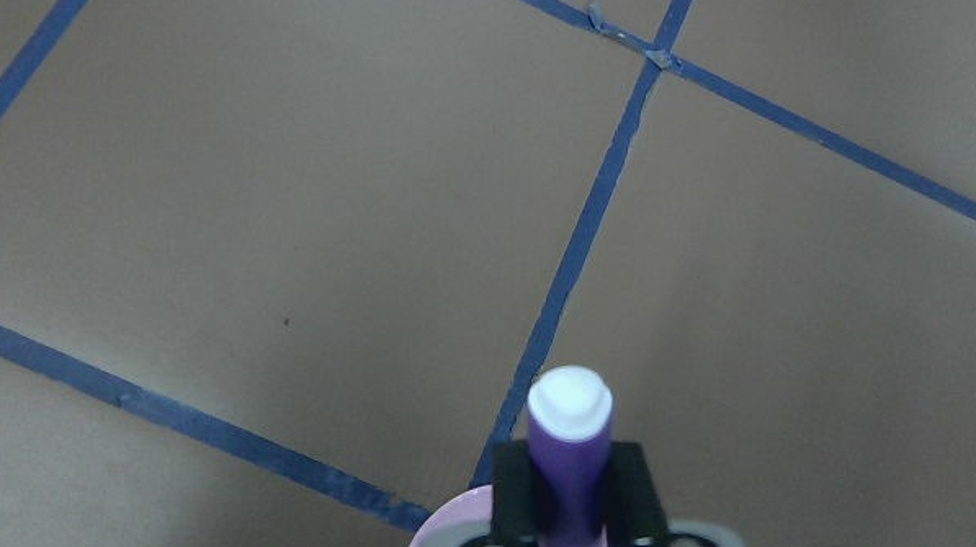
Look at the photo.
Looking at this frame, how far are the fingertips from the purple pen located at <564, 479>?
1.1 centimeters
